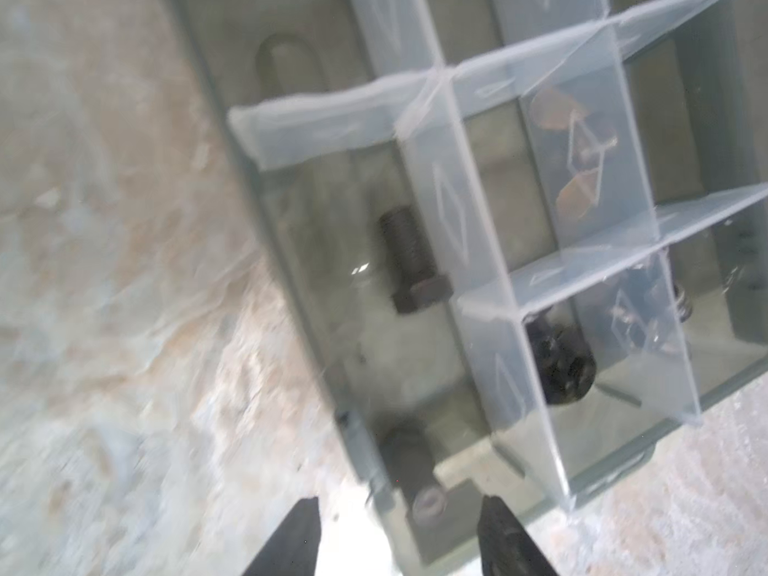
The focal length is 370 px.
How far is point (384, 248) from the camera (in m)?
0.16
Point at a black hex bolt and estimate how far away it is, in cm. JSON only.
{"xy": [424, 288], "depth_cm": 14.4}
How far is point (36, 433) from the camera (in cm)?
13.9
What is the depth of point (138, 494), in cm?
14.9
